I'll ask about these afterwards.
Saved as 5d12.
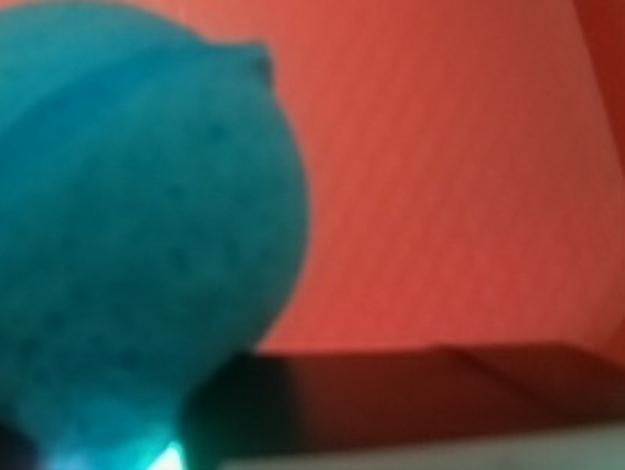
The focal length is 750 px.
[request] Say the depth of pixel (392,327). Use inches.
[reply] 10.1in.
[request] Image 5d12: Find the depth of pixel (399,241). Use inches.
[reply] 10.1in.
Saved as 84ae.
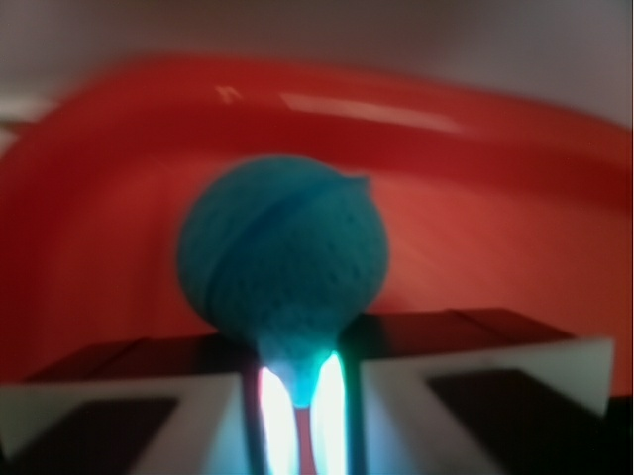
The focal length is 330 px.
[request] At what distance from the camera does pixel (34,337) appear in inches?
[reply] 3.7in.
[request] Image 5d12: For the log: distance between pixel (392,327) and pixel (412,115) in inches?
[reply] 2.7in.
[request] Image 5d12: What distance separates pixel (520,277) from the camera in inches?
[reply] 10.6in.
